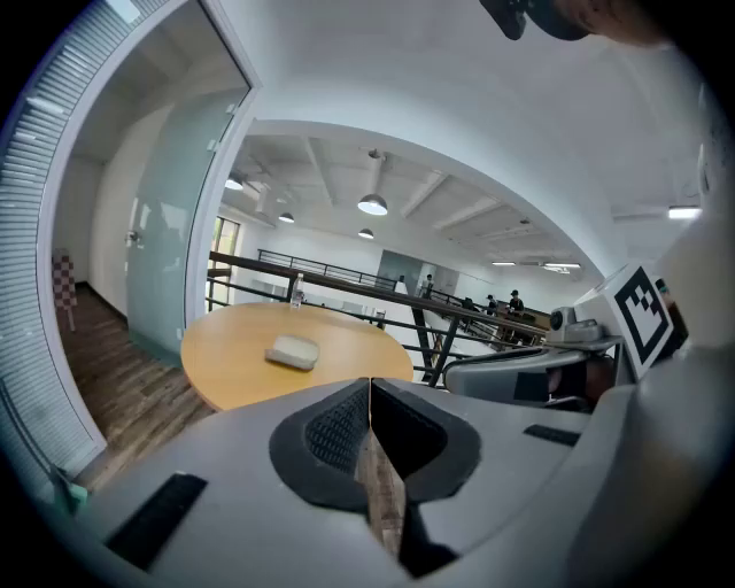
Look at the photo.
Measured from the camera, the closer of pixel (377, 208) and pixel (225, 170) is pixel (225, 170).
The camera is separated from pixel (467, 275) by 658 centimetres.
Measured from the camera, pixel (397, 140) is 105 centimetres away.
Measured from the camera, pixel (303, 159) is 341 centimetres away.
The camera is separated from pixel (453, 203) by 431 centimetres.
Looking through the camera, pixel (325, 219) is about 622 centimetres away.
